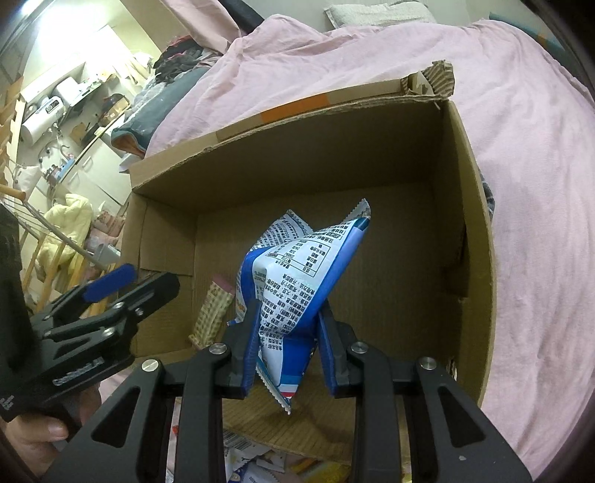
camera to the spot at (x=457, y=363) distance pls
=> Roughly 9.1cm
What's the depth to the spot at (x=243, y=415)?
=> Roughly 12.0cm
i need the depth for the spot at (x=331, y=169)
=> Roughly 17.0cm
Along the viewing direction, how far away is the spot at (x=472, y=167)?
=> Roughly 7.2cm
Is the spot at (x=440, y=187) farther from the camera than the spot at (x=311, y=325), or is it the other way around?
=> The spot at (x=440, y=187)
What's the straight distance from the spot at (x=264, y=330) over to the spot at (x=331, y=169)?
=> Roughly 12.7cm
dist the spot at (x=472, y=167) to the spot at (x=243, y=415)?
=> Roughly 19.0cm
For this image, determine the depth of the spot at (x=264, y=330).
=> Roughly 10.6cm
